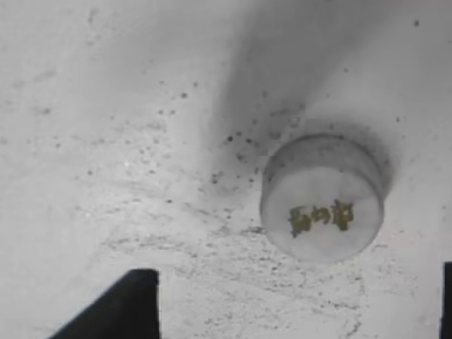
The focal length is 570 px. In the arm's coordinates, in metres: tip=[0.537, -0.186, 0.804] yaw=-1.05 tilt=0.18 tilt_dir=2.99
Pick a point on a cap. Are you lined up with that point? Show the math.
Cap: pixel (322, 197)
Where the gripper would land: (310, 254)
Offset right in the picture ≈ 0.003 m
Offset up in the picture ≈ 0.017 m
Picture right, in the arm's axes = (cos(yaw), sin(yaw)) = (cos(-1.05), sin(-1.05)) = (0.498, -0.867)
Picture up, in the arm's axes = (-sin(yaw), cos(yaw)) = (0.867, 0.498)
Move = offset right * picture right + offset up * picture up = 0.003 * (0.498, -0.867) + 0.017 * (0.867, 0.498) = (0.016, 0.006) m
Goal = tip + move = (0.537, -0.186) + (0.016, 0.006) = (0.553, -0.180) m
Distance to move = sqrt(0.016^2 + 0.006^2) = 0.017 m
Lined up (within 0.02 m)? 0.017 < 0.02, so yes
